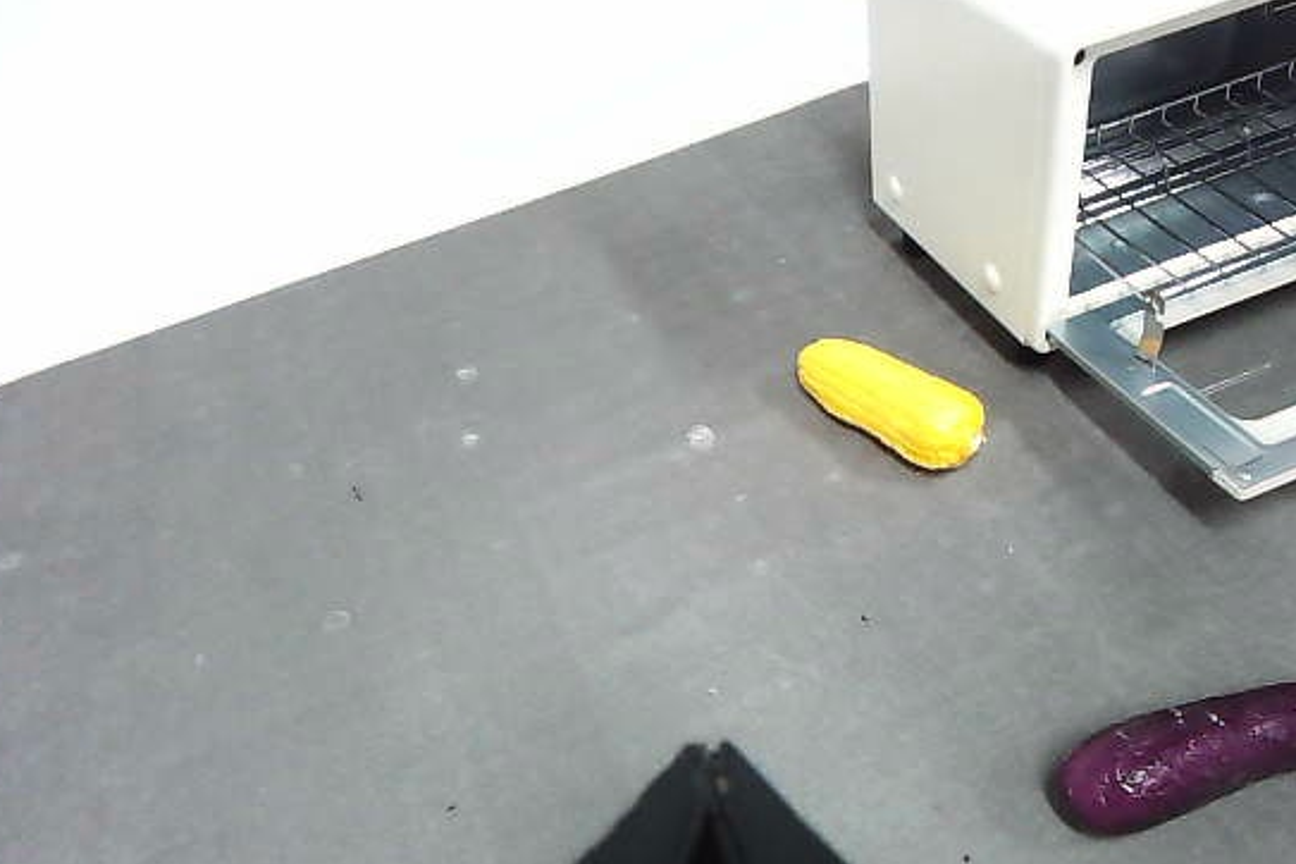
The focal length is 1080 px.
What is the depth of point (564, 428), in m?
0.673
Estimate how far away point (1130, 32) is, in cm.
48.5
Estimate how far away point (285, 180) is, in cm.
79.2
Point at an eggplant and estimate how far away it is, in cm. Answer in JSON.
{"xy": [1242, 750], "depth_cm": 42.3}
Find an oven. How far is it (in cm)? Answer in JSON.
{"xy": [1001, 127], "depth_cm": 55.7}
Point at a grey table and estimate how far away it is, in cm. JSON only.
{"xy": [404, 605], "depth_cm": 58.9}
